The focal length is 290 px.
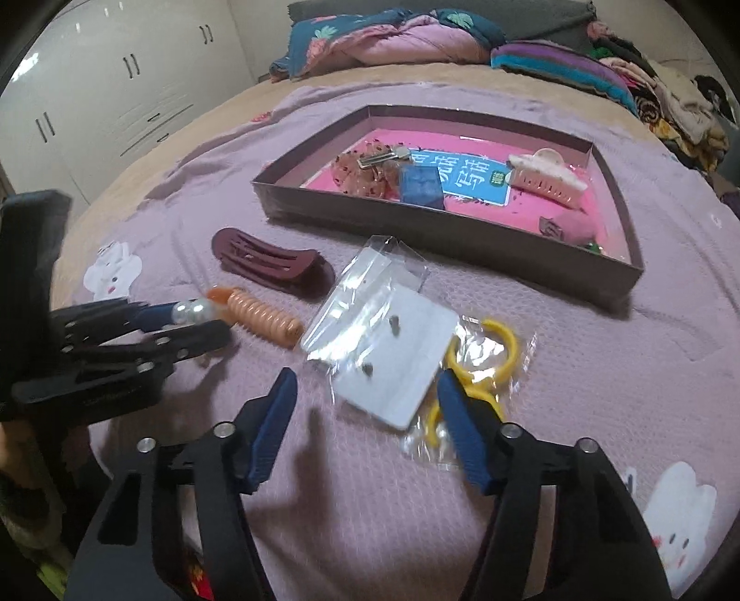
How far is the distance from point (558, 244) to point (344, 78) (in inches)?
39.46

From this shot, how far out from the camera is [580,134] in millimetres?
290

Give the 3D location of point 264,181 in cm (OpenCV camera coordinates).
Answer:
(-9.4, -11.2, 23.1)

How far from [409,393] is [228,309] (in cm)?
12.9

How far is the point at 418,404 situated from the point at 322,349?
2.13 inches

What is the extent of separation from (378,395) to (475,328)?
64 mm

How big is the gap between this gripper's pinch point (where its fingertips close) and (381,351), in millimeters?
16

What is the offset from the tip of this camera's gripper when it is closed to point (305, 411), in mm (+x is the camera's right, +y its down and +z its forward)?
(-33, 19, 8)

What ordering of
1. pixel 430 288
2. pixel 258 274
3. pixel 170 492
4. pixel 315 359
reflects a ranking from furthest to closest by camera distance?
pixel 258 274 → pixel 430 288 → pixel 315 359 → pixel 170 492

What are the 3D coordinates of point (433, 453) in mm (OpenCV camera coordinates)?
(30, 69, 115)

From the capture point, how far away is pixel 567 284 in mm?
144

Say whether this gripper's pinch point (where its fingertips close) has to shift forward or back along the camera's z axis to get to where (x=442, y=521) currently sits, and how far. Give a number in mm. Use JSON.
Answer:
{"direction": "back", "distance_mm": 33}

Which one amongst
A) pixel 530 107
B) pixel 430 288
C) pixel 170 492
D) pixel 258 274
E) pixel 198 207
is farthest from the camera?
pixel 530 107

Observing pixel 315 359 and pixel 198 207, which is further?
pixel 198 207

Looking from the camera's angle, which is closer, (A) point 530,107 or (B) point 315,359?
(B) point 315,359

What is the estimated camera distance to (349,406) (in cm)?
13.5

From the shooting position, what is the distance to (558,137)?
233 mm

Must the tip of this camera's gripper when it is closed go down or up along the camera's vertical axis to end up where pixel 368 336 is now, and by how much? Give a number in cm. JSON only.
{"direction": "up", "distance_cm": 2.1}

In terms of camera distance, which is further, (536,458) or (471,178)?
(471,178)

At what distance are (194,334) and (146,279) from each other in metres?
0.17

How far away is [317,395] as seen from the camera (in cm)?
14.1

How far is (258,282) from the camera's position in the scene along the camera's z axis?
0.19 meters

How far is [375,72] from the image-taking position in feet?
2.49

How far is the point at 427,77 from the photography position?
1.970 feet

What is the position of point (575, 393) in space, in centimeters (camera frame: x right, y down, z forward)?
(10.8, 4.7, 11.4)

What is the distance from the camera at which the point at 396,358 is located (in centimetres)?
12.9

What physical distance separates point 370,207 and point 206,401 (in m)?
0.16
